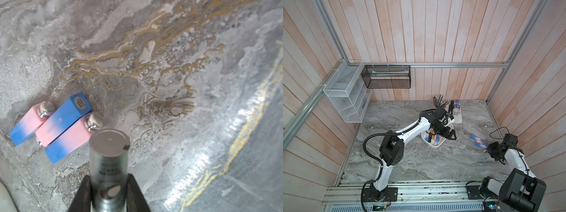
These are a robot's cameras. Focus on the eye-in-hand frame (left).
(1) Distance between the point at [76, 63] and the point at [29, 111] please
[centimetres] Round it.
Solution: Roughly 7 cm.
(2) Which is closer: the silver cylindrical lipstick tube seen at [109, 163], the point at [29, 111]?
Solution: Should be the silver cylindrical lipstick tube seen at [109, 163].
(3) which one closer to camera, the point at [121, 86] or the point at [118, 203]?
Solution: The point at [118, 203], it seems.
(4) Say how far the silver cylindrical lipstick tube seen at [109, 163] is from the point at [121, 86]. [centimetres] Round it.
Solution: They're about 7 cm apart.
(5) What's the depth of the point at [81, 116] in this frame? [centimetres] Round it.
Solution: About 12 cm from the camera.
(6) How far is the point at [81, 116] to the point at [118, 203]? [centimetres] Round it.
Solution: approx 7 cm
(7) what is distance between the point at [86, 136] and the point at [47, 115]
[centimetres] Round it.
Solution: Close to 5 cm.
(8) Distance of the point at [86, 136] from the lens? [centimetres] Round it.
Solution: I'd estimate 12 cm.
